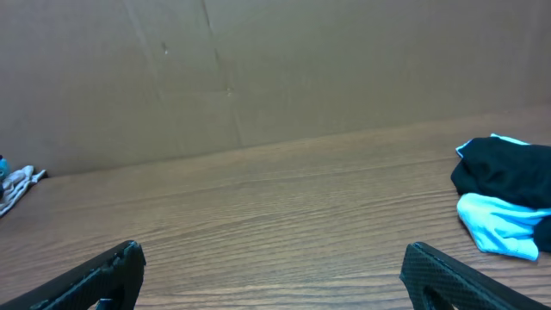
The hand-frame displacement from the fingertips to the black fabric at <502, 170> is 0.276 m to the right, 0.087 m down and 0.226 m forward.
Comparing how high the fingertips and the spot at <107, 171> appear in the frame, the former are lower.
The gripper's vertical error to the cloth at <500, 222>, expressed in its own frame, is 0.115 m down.
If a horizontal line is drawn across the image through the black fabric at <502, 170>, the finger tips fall below it.
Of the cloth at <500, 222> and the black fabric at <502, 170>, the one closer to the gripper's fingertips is the cloth.
